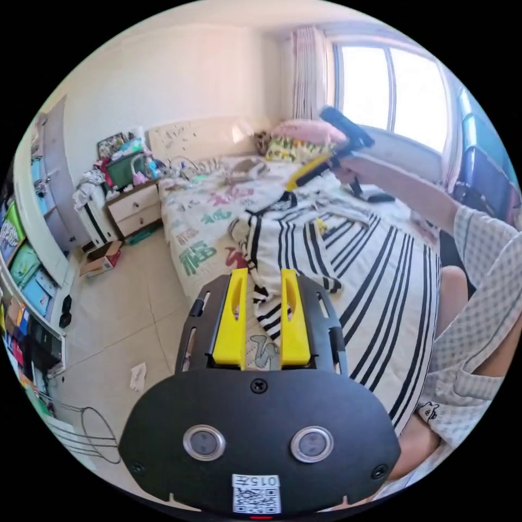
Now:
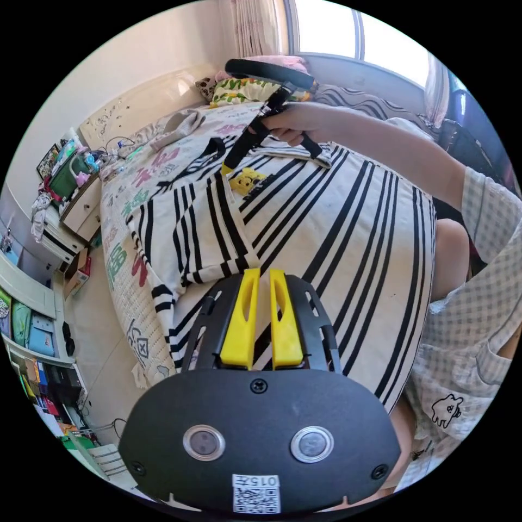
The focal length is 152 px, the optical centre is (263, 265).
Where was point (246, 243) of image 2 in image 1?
[327, 263]
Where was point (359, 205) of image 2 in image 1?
[388, 255]
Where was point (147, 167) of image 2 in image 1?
[219, 193]
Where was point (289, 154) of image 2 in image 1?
[343, 215]
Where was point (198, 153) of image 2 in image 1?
[274, 198]
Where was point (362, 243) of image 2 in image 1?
[392, 275]
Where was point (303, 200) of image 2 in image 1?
[355, 246]
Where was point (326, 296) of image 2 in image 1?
[375, 298]
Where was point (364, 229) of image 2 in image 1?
[392, 267]
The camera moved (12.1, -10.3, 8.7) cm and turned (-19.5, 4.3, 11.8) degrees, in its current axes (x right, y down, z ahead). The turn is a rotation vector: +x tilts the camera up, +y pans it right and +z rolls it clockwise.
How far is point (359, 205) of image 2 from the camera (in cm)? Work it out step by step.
Same point in image 1: (388, 255)
Lens distortion: too large to triangulate
Depth by eye ≈ 22.7 cm
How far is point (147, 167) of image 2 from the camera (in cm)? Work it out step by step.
Same point in image 1: (219, 193)
Lens distortion: too large to triangulate
Depth by eye ≈ 42.0 cm
